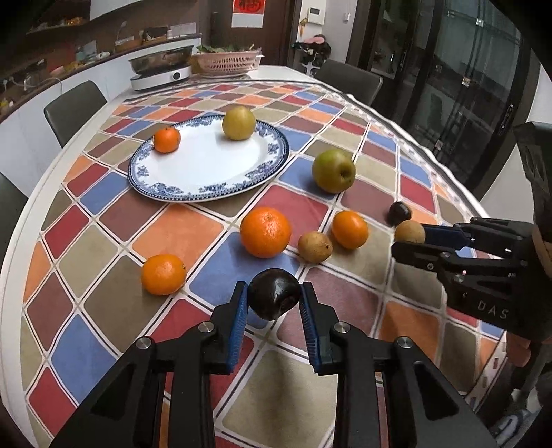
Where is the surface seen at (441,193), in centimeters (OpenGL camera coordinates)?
(29.4, 7.2, -28.1)

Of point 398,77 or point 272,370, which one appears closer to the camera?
point 272,370

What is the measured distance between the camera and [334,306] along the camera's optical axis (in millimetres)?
153

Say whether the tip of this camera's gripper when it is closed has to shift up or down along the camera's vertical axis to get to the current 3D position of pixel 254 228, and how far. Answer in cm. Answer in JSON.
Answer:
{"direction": "up", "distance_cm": 3.9}

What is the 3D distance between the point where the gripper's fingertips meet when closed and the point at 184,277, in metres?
0.066

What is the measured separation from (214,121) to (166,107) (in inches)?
8.25

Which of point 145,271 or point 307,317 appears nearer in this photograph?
point 307,317

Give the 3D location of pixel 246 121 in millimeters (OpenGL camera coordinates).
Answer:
(-37, 156, -264)

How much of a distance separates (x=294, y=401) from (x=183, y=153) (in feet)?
0.992

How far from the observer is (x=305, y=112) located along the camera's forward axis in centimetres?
40.0

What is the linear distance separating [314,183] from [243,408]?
232 millimetres

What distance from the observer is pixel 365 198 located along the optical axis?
0.236 m

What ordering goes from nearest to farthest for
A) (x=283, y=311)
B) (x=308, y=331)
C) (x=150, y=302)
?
(x=308, y=331) < (x=283, y=311) < (x=150, y=302)

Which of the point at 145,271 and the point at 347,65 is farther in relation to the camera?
the point at 347,65

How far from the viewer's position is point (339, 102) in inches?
19.97

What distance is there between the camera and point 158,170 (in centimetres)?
23.0

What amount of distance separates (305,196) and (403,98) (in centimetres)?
161.6

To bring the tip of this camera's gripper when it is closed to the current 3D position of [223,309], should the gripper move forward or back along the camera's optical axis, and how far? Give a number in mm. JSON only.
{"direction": "back", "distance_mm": 39}

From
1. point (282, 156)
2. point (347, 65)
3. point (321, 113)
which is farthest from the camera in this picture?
point (347, 65)

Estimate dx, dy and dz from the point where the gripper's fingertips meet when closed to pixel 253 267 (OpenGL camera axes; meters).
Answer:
(-0.016, 0.008, -0.039)

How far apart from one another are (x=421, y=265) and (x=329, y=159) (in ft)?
0.451

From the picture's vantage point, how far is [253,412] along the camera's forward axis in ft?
0.332

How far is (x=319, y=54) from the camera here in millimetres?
1472

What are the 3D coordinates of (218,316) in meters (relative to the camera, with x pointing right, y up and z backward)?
(-0.025, -0.036, -0.087)

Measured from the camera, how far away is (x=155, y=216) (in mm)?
192

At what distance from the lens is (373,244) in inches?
7.65
